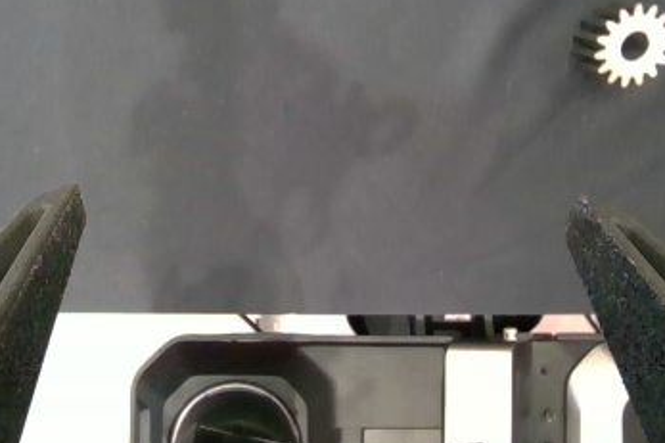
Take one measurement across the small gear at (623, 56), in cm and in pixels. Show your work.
Real size: about 4.1 cm
Opposite edges: (623, 6), (623, 87)
Size in the image = 87 - 6 = 81 px
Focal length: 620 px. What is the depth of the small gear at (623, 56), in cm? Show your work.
Distance = focal length * real size / size in the image = 620 * 4.1 / 81 = 31.4 cm
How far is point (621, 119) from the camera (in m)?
0.36
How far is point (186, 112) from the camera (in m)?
0.35
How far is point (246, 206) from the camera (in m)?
0.37
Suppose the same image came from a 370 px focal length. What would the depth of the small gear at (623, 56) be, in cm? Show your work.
Distance = focal length * real size / size in the image = 370 * 4.1 / 81 = 18.7 cm
